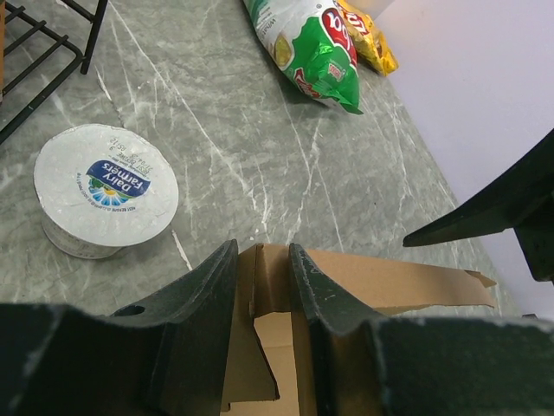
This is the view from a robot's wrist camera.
Looking at this image, is the yogurt cup too wide for a gripper whose fingers open to 40 mm? Reply YES or NO. -> YES
With the yogurt cup as the goal, is the required motion of the paper box near <391, 286> to the left or to the right in the image? -> Left
does moving the yogurt cup to the green chip bag near <305, 35> mean bringing it closer to the camera or farther from the camera? -> Farther
If the green chip bag near <305, 35> were picked up and set down at the yogurt cup, which way would it have moved across the image: left or right? -> Left
Picture-wise, does getting the paper box near <391, 286> to the green chip bag near <305, 35> require moving it down or up? -> Up
When the paper box near <391, 286> is moved over to the green chip bag near <305, 35>, does it end up farther from the camera or closer to it? -> Farther
